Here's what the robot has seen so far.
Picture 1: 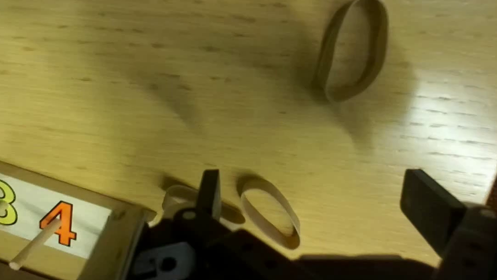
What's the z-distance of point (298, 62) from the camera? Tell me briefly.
It's roughly 0.180 meters from the lens.
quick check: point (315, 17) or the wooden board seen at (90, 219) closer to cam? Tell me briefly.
It looks like point (315, 17) is nearer.
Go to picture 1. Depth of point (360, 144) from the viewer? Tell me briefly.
Its depth is about 0.190 meters.
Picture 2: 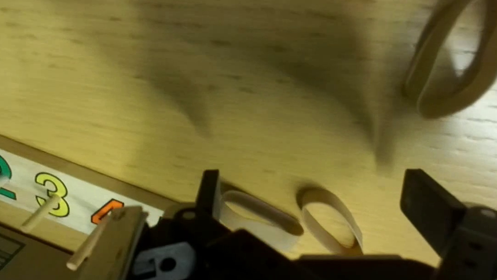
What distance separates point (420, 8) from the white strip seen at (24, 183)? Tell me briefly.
My estimate is 0.258 meters.
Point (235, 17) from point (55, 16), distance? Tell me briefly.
About 0.099 meters apart.
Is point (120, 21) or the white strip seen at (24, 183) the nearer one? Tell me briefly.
Closer: point (120, 21)
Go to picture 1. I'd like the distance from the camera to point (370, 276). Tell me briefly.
I'd estimate 0.087 meters.
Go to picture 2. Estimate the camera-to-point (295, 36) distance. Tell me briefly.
I'd say 0.157 meters.
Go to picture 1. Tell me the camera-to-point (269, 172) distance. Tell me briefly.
Somewhere near 0.206 meters.
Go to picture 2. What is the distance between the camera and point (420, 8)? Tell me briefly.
0.140 meters, roughly.
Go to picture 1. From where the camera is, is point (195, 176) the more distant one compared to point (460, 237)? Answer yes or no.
yes
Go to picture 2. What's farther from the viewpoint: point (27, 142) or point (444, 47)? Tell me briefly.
Point (27, 142), I'd say.
